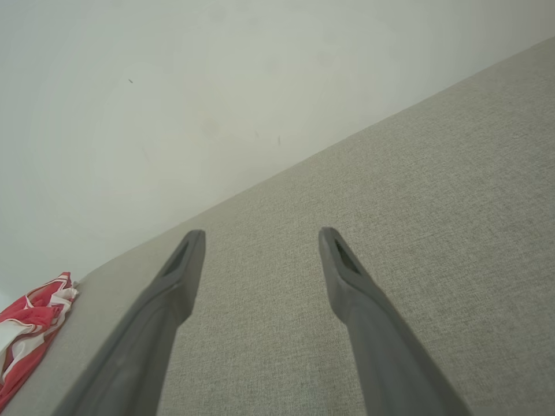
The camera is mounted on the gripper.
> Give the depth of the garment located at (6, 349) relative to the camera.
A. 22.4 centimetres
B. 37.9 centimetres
B. 37.9 centimetres
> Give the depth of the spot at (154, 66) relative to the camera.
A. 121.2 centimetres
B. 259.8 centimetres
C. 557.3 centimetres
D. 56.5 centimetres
D. 56.5 centimetres
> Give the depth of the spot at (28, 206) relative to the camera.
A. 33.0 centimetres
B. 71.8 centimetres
B. 71.8 centimetres
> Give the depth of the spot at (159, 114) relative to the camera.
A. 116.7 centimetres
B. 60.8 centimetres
B. 60.8 centimetres
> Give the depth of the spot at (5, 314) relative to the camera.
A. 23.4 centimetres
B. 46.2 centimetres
B. 46.2 centimetres
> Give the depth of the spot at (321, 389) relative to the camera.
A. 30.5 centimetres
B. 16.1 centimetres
B. 16.1 centimetres
